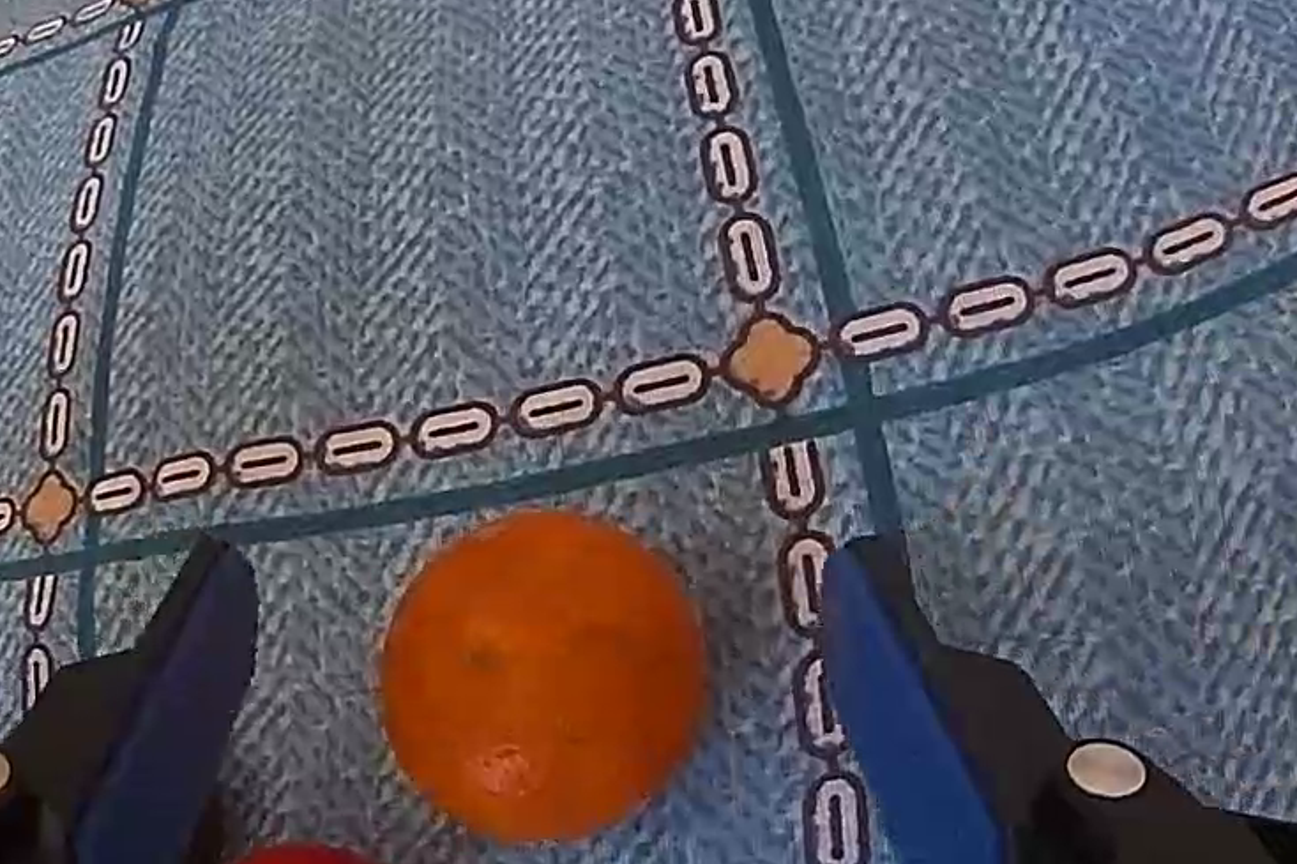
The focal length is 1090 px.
The width across the orange @ (545, 654) works out to 4 cm.
